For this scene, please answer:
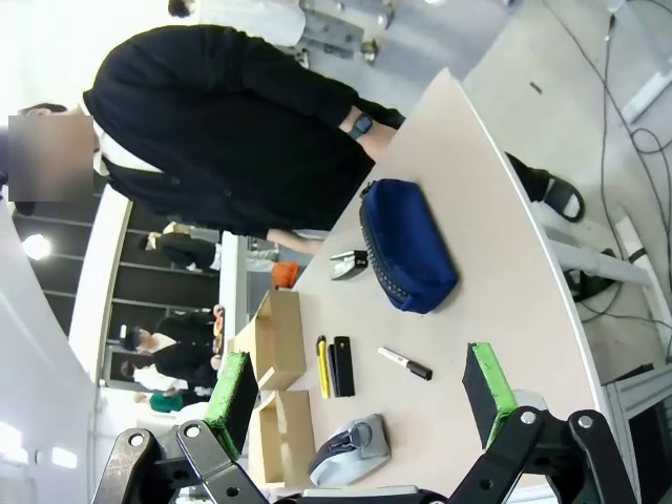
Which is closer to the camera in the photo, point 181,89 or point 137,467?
point 137,467

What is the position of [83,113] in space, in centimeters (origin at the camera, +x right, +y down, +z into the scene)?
(-58.3, -33.7, 70.2)

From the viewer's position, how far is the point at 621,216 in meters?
0.99

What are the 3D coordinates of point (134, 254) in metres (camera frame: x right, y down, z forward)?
(-3.540, -0.095, 6.103)

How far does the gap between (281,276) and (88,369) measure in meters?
4.22

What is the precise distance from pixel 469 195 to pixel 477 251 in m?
0.08

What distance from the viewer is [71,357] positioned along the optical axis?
3.87 m

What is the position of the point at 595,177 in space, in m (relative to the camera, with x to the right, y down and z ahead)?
(0.895, -0.283, 1.085)

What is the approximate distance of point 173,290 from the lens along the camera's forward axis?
6189mm

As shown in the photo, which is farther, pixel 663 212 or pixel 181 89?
pixel 663 212

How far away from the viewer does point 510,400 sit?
0.333 feet

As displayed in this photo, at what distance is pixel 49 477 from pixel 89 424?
88.36 inches

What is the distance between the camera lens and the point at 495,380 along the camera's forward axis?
0.11m

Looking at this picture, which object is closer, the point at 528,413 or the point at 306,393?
the point at 528,413

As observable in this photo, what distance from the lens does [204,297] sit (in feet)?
20.88

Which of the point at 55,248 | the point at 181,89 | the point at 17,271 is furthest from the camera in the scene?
the point at 55,248

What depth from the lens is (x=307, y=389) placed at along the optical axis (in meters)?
0.93

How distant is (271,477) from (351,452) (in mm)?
512

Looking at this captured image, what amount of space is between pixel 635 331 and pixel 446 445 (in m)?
0.88

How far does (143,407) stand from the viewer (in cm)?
537.8

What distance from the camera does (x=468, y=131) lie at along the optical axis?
19.39 inches

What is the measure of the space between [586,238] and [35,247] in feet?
18.47

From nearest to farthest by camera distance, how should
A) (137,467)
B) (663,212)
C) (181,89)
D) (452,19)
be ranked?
1. (137,467)
2. (181,89)
3. (663,212)
4. (452,19)
